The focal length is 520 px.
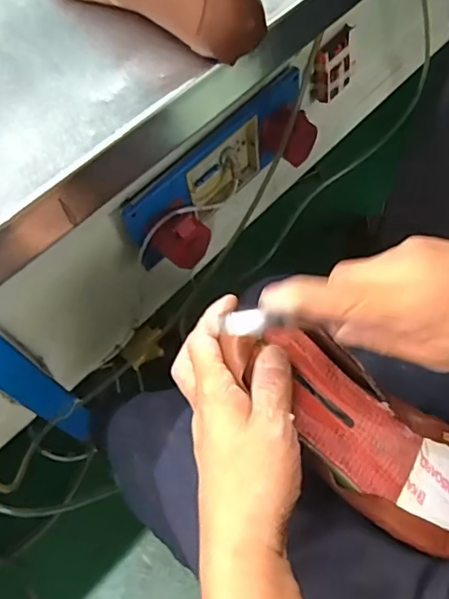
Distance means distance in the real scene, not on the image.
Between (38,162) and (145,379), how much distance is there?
70.7 centimetres

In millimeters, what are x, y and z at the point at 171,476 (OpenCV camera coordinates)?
(-47, 156, 484)

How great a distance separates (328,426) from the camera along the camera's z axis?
35.1 centimetres

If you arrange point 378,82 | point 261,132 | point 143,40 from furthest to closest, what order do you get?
1. point 378,82
2. point 261,132
3. point 143,40

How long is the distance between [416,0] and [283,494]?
3.142 feet

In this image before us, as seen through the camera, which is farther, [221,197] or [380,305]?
[221,197]

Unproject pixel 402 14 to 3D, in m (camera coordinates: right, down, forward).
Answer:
(0.335, -0.536, 0.910)

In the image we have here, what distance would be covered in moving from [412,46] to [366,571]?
3.170ft

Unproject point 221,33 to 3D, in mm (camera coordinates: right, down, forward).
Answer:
(-2, -201, 371)

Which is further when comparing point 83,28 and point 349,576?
point 83,28

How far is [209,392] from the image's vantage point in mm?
320

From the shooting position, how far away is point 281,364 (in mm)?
332

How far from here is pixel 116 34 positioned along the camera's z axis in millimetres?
418

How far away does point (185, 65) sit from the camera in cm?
39.9

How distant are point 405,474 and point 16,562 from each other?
2.571 ft

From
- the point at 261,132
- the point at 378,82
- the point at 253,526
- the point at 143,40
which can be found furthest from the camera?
the point at 378,82

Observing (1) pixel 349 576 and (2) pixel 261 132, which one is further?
(2) pixel 261 132

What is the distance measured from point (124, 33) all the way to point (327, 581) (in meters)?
0.454

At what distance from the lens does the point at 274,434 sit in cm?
29.2

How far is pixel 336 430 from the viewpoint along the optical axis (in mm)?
352

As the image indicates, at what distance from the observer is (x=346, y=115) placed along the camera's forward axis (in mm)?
923

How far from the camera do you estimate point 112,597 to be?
0.903 metres

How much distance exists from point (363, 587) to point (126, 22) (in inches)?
18.54
